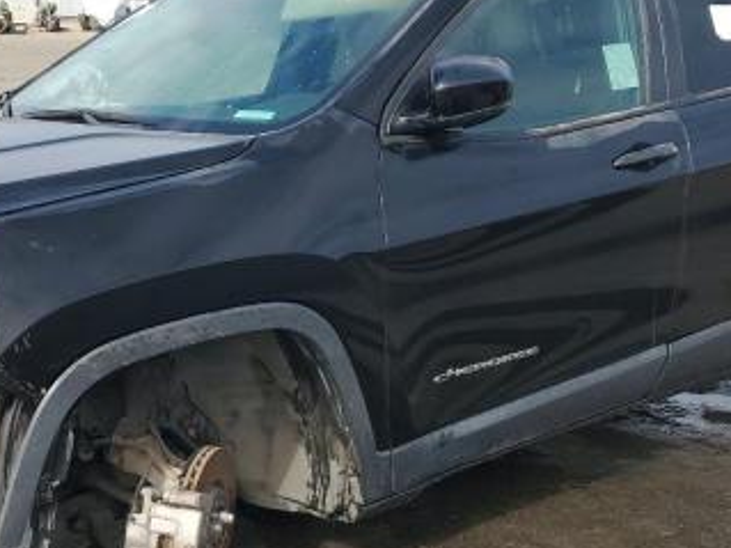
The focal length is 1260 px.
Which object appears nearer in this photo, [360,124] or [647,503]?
[360,124]

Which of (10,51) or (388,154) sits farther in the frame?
(10,51)

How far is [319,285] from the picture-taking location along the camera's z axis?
9.89 ft

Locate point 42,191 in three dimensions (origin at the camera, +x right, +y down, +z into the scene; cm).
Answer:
(-70, -18, 269)

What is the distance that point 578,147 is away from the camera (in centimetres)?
368

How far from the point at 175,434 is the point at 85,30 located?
43.5 metres

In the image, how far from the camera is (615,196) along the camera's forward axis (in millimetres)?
3749

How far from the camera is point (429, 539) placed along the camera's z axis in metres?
4.02

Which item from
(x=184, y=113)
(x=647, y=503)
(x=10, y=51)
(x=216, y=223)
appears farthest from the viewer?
(x=10, y=51)

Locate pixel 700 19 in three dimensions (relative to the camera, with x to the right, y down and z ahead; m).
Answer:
(1.08, -0.82, 4.23)

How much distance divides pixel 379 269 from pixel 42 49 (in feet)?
107

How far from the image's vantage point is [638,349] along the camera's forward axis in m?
3.97

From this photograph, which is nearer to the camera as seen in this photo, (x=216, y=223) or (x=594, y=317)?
(x=216, y=223)

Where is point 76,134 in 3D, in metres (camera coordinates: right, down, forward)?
(-0.76, -0.37, 3.31)

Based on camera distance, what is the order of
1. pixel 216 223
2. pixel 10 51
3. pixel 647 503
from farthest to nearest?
pixel 10 51, pixel 647 503, pixel 216 223

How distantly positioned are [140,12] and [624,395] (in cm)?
212

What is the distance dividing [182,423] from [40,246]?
73 centimetres

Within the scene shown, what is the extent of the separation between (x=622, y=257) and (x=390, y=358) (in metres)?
0.95

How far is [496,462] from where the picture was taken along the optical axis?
4752 millimetres

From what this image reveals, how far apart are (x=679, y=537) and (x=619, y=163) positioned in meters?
1.28

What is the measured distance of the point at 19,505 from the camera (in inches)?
103

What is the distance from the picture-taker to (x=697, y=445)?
5112mm

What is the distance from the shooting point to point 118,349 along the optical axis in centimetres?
268
